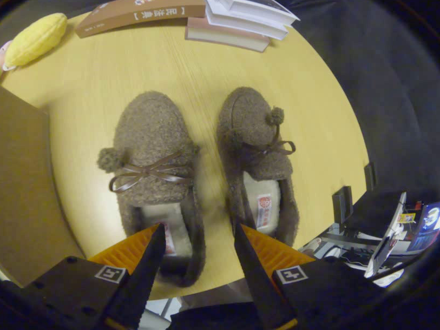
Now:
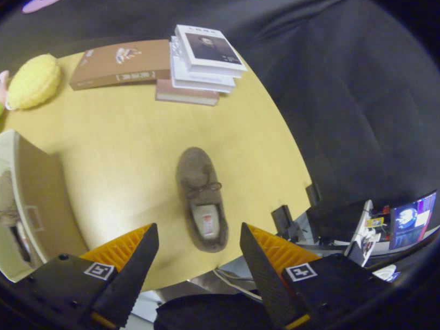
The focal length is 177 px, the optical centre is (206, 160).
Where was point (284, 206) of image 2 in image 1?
[346, 188]
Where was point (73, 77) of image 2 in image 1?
[81, 23]
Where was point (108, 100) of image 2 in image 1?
[123, 42]
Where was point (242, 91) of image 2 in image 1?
[290, 46]
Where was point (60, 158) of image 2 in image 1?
[49, 111]
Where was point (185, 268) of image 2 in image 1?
[219, 269]
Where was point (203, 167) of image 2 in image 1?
[266, 116]
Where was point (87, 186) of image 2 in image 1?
[79, 149]
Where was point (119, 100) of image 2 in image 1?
[138, 41]
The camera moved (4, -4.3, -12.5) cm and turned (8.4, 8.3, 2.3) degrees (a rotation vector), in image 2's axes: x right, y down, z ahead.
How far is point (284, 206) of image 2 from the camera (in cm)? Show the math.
Match in image 1: (346, 188)
Lens distortion: too large to triangulate
Depth ≈ 42.4 cm
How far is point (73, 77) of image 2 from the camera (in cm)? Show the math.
Match in image 1: (81, 23)
Lens distortion: too large to triangulate
Depth ≈ 30.8 cm
